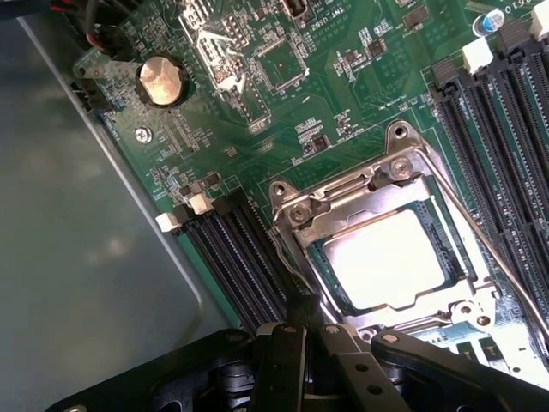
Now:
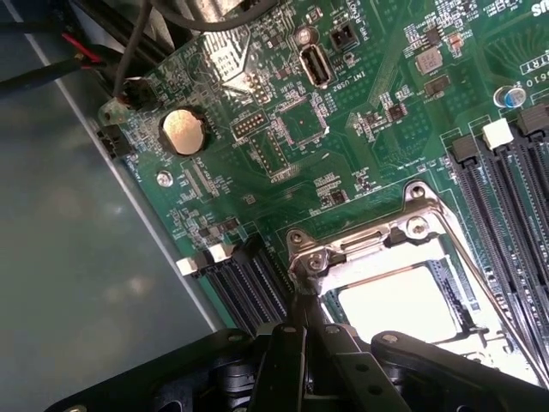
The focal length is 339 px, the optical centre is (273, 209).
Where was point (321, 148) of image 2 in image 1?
[301, 91]
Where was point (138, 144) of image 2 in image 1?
[115, 99]
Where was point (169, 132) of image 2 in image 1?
[146, 82]
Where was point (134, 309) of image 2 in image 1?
[111, 263]
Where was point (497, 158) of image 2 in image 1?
[477, 83]
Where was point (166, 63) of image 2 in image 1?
[142, 10]
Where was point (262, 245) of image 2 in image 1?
[245, 200]
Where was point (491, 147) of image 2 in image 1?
[471, 70]
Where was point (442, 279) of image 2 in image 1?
[428, 224]
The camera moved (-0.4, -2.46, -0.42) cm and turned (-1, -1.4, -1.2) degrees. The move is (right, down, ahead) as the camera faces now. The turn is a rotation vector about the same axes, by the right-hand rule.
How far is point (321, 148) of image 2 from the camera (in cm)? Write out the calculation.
Same point in image 1: (301, 91)
Lens distortion: small
Corrected for the turn = (301, 91) rotated by (1, 1.4, 1.2) degrees = (312, 85)
Shift in y = 85 - 148 = -63 px
Pixels from centre = 85 - 209 = -124 px
Depth = (focal length * move down - pixels from centre * move ahead) / shift = (339 * (-2.46) - (-124) * (-0.42)) / (-63) = (-833.94 - 52.08) / (-63) = -886.02 / (-63) = 14.1 cm
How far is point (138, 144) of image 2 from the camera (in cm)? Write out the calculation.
Same point in image 1: (115, 99)
Lens distortion: small
Corrected for the turn = (115, 99) rotated by (1, 1.4, 1.2) degrees = (126, 90)
Shift in y = 90 - 144 = -54 px
Pixels from centre = 90 - 209 = -119 px
Depth = (focal length * move down - pixels from centre * move ahead) / shift = (339 * (-2.46) - (-119) * (-0.42)) / (-54) = (-833.94 - 49.98) / (-54) = -883.92 / (-54) = 16.4 cm
